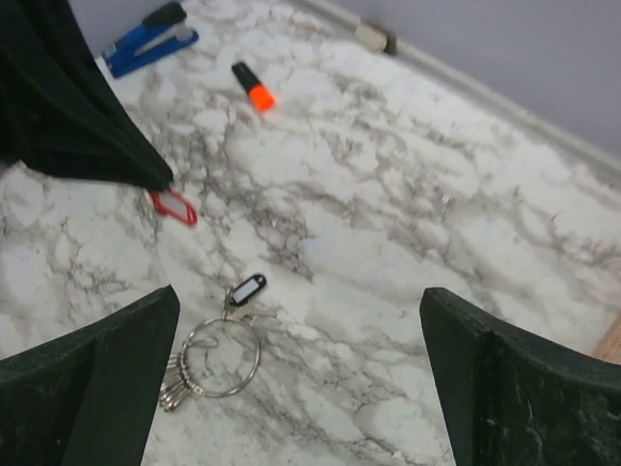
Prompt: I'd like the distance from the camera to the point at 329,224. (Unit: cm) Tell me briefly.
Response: The point at 329,224 has a depth from the camera of 49.6 centimeters.

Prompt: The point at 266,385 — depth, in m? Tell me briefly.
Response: The distance between the lens and the point at 266,385 is 0.417 meters.

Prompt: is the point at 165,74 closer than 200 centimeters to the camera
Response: yes

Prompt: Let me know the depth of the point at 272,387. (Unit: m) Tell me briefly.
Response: Seen from the camera, the point at 272,387 lies at a depth of 0.415 meters.

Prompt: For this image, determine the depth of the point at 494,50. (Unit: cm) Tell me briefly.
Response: From where the picture was taken, the point at 494,50 is about 52.7 centimeters away.

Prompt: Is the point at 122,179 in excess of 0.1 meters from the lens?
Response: yes

